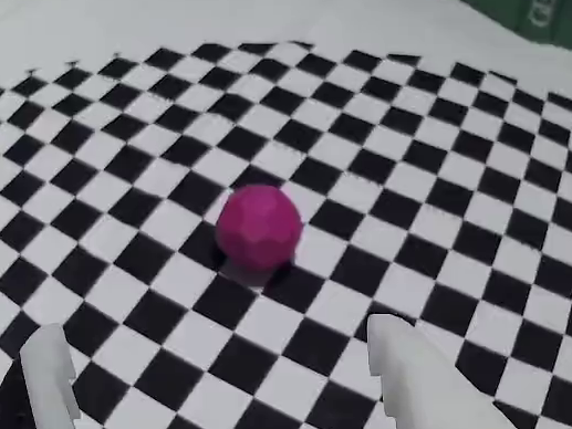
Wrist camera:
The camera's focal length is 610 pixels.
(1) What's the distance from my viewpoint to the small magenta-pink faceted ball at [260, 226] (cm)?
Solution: approximately 22.4 cm
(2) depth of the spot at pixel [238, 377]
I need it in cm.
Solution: approximately 21.4 cm
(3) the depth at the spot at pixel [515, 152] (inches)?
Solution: approximately 11.8 in
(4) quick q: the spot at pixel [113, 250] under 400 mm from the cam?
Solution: yes
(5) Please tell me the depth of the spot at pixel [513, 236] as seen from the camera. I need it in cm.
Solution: approximately 26.2 cm
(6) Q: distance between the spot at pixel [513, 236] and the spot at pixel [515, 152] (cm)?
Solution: approximately 6.0 cm
